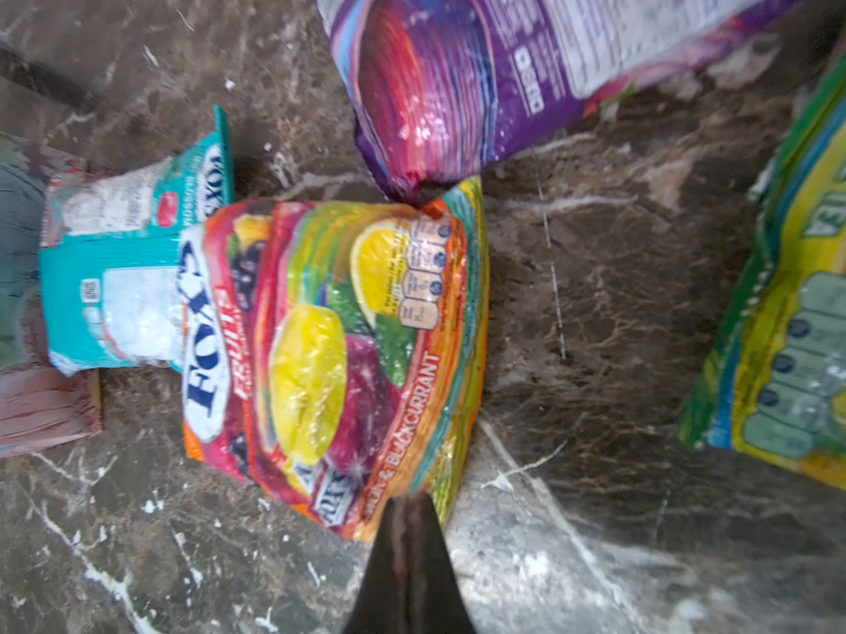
(1) Which half of the picture would contain the teal packet at pixel (115, 221), left or right, after a flip that keeps the top and bottom edges where they are?
Options: left | right
Solution: right
(2) If a cord tied at the lens exactly reached the teal packet at pixel (115, 221), would it be too short for the fruit-print packet at pixel (337, 297)?
Options: no | yes
Solution: no
(3) Suppose a radar at the camera lens pinged once. Would the echo off the fruit-print packet at pixel (337, 297) arrive after the echo off the teal packet at pixel (115, 221)?
Options: yes | no
Solution: no
